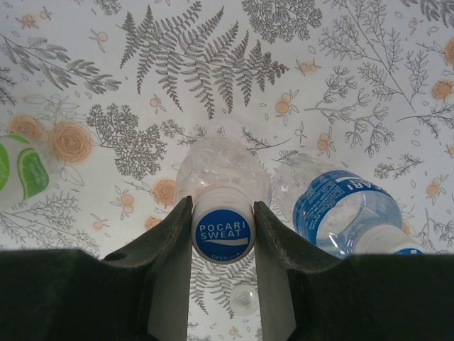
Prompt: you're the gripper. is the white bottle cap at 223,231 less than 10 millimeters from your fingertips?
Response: no

